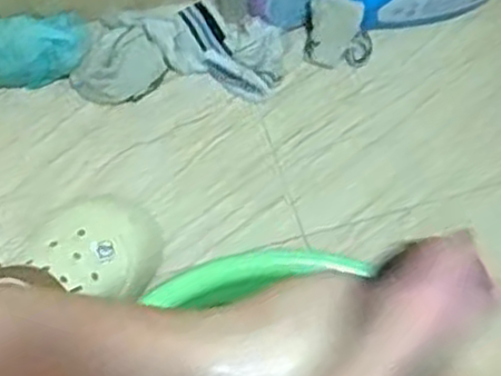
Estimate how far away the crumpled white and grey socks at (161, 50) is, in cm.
87.7
